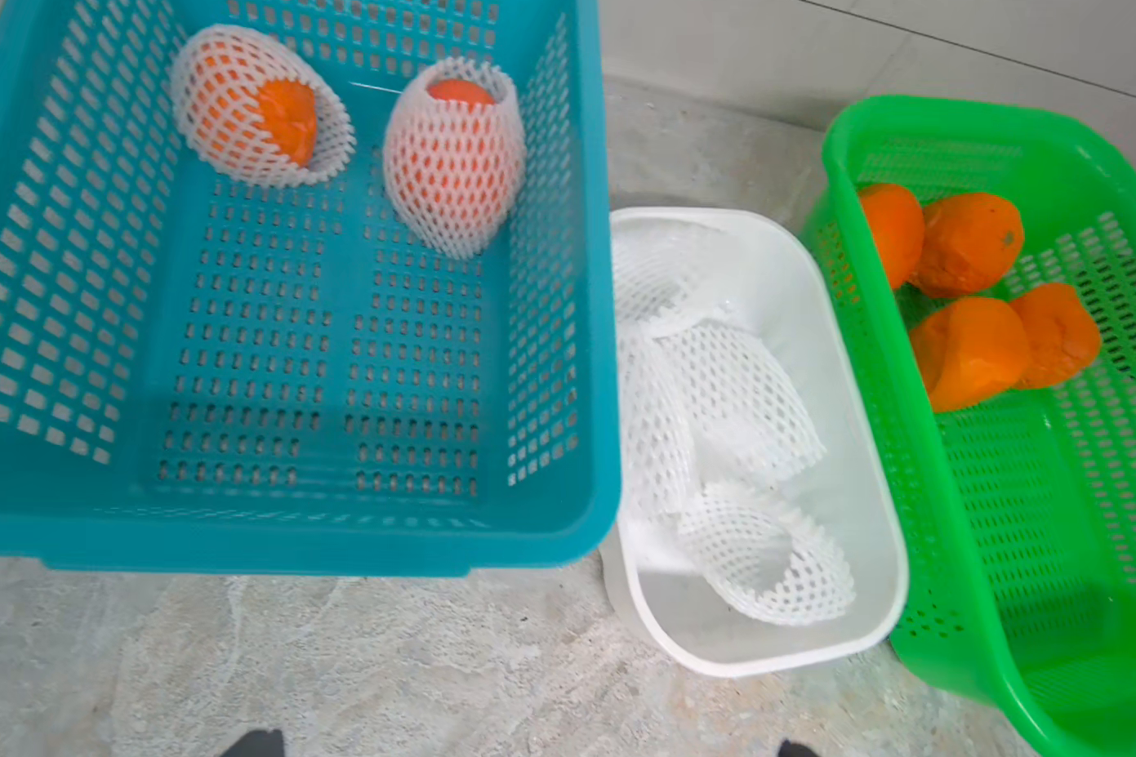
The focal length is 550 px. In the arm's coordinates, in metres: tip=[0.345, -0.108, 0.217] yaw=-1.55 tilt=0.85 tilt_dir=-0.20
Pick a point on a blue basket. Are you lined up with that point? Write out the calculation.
Blue basket: pixel (189, 369)
Where the gripper would land if lowered straight down: (441, 684)
Offset right in the image ≈ -0.143 m
Offset up in the image ≈ 0.150 m
Image right, in the arm's axes = (cos(yaw), sin(yaw)) = (cos(-1.55), sin(-1.55)) = (0.021, -1.000)
Image up, in the arm's axes = (-sin(yaw), cos(yaw)) = (1.000, 0.021)
Move = offset right · image right + offset up · image up = -0.143 · (0.021, -1.000) + 0.150 · (1.000, 0.021) = (0.147, 0.146) m
New position = tip + move = (0.345, -0.108) + (0.147, 0.146) = (0.492, 0.038) m
Distance to move = √(0.147² + 0.146²) = 0.207 m
Lined up (within 0.02 m)? 0.207 ≥ 0.02, so no
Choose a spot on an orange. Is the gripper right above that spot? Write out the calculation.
Orange: pixel (967, 342)
Where the gripper would land if lowered straight down: (441, 684)
Offset right in the image ≈ 0.326 m
Offset up in the image ≈ 0.192 m
Image right, in the arm's axes = (cos(yaw), sin(yaw)) = (cos(-1.55), sin(-1.55)) = (0.021, -1.000)
Image up, in the arm's axes = (-sin(yaw), cos(yaw)) = (1.000, 0.021)
Move = offset right · image right + offset up · image up = 0.326 · (0.021, -1.000) + 0.192 · (1.000, 0.021) = (0.199, -0.322) m
New position = tip + move = (0.345, -0.108) + (0.199, -0.322) = (0.544, -0.430) m
Distance to move = √(0.199² + (-0.322)²) = 0.379 m
Lined up (within 0.02 m)? 0.379 ≥ 0.02, so no
